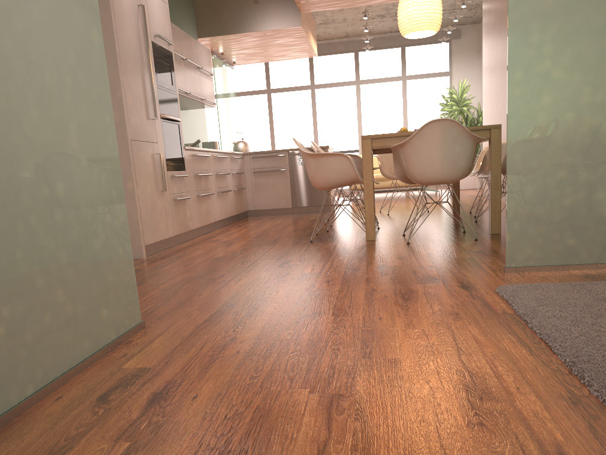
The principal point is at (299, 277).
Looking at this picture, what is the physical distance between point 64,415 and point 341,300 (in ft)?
4.24

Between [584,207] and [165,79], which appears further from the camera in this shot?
[165,79]

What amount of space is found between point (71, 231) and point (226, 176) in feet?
16.2

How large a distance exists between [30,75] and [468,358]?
150 centimetres

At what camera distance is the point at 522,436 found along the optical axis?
1.09 meters

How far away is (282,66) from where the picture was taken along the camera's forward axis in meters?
11.9

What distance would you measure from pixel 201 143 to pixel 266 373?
6724 millimetres

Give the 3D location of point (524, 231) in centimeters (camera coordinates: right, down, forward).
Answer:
(112, -23, 259)

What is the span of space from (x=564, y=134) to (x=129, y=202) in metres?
2.98

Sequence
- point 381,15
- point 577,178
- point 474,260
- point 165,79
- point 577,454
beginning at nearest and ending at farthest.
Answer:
point 577,454
point 577,178
point 474,260
point 165,79
point 381,15

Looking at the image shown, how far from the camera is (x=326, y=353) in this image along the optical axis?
65.7 inches

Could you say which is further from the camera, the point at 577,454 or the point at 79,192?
the point at 79,192

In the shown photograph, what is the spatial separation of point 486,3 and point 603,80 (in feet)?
19.1

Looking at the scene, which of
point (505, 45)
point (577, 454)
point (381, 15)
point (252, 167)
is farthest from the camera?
point (381, 15)

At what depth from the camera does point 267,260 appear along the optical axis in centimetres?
354

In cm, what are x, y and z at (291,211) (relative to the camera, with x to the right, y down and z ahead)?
(-11, -94, 738)

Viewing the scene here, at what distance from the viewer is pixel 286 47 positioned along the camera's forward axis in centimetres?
872

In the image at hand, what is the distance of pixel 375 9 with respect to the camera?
9627mm

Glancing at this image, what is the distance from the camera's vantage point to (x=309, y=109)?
12.0 metres

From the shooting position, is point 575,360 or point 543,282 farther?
point 543,282

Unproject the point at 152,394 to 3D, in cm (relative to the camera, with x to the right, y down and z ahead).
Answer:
(-41, 32, 145)

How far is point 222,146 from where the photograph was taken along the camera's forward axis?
892 centimetres

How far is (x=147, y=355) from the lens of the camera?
5.84ft
